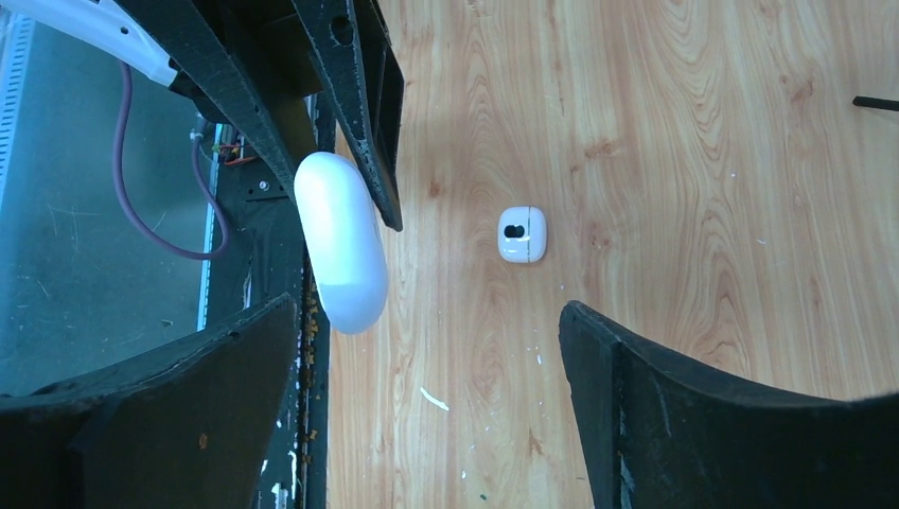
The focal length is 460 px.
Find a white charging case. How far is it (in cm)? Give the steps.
Pixel: (335, 206)
Edge pixels: (323, 153), (364, 329)
Apparent size = sqrt((364 - 323)^2 + (329 - 153)^2) = 181 px
Physical size ≈ 6.3 cm
Depth = focal length * physical size / apparent size = 460 * 6.3 / 181 = 16.0 cm
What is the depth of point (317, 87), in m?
0.193
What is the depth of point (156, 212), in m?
0.554
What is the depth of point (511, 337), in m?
0.430
